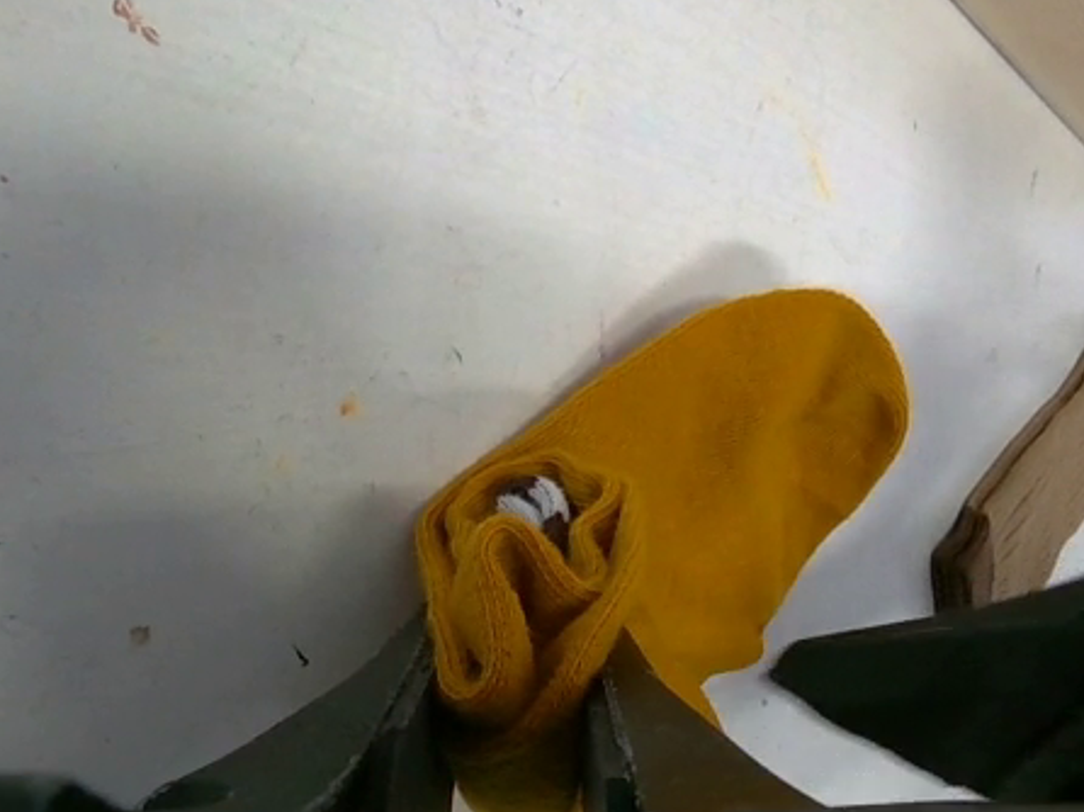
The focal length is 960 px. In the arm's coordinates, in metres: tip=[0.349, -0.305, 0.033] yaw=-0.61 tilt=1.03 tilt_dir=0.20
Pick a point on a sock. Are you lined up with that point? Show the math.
Sock: at (727, 443)
Going straight down, the gripper lands at: (434, 595)
Error right in the image ≈ 0.060 m
Error up in the image ≈ 0.022 m
Image right, in the arm's axes = (cos(yaw), sin(yaw)) = (cos(-0.61), sin(-0.61)) = (0.820, -0.573)
Image up, in the arm's axes = (-sin(yaw), cos(yaw)) = (0.573, 0.820)
Move = error right × image right + error up × image up = 0.060 × (0.820, -0.573) + 0.022 × (0.573, 0.820) = (0.062, -0.016) m
Goal = tip + move = (0.349, -0.305) + (0.062, -0.016) = (0.411, -0.321) m
Distance to move = √(0.062² + (-0.016)²) = 0.064 m
Lined up (within 0.02 m)? 0.064 ≥ 0.02, so no
